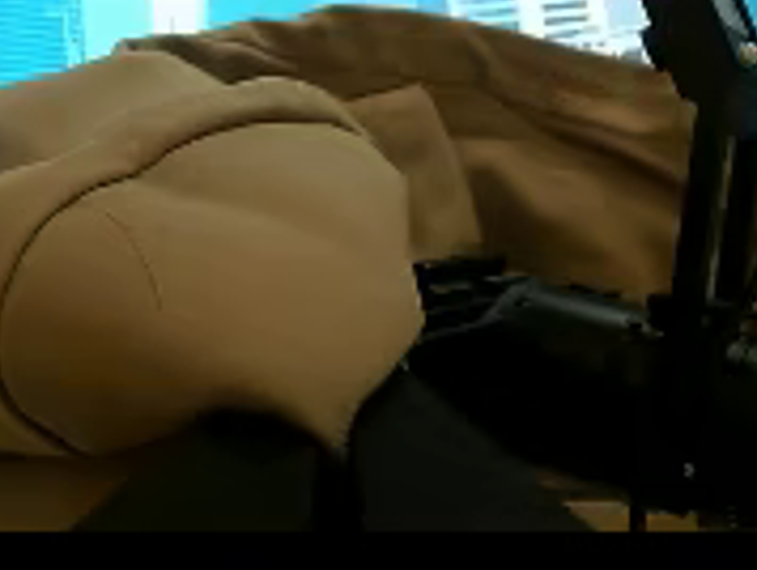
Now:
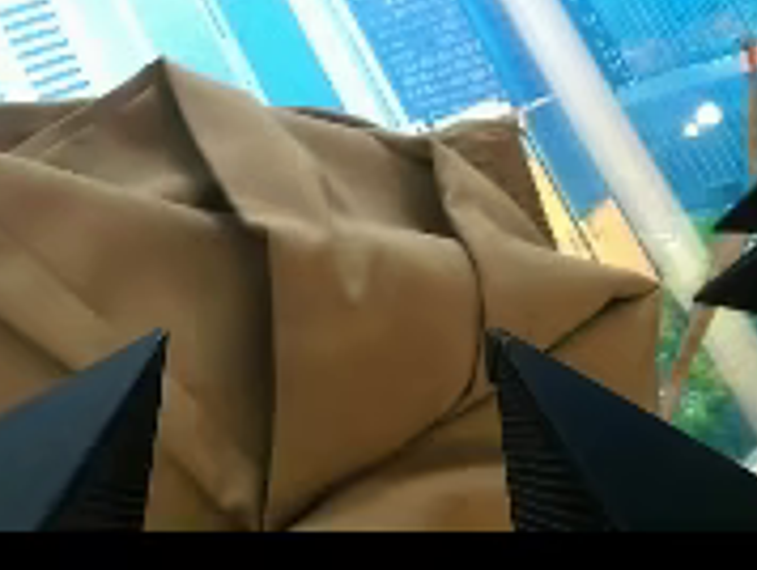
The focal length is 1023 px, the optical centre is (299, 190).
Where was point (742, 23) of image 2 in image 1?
out of view
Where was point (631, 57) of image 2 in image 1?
out of view
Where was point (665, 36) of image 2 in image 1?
out of view
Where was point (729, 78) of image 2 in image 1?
out of view
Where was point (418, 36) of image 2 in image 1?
out of view
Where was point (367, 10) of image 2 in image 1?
out of view
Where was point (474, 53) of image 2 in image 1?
out of view
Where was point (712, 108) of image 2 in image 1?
out of view
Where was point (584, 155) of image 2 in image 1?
out of view
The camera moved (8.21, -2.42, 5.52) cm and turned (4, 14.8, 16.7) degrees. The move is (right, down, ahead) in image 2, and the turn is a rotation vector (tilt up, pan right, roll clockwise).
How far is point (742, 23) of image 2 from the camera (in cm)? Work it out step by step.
Match in image 1: out of view, so can't triangulate
Depth by eye ≈ 58.8 cm
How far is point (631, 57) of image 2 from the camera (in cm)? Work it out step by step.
Match in image 1: out of view, so can't triangulate
Depth by eye ≈ 55.8 cm
